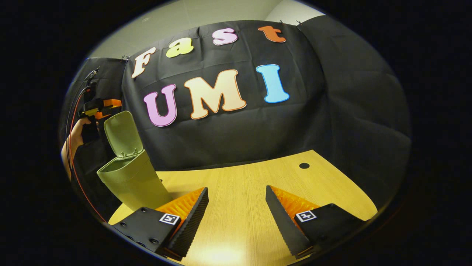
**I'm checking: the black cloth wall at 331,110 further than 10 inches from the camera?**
yes

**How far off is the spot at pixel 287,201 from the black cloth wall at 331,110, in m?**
0.895 meters

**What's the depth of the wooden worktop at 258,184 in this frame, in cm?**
46.0 centimeters

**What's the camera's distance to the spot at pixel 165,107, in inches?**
26.9 inches

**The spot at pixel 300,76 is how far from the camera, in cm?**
57.7 centimeters

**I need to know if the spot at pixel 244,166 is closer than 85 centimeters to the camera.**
yes

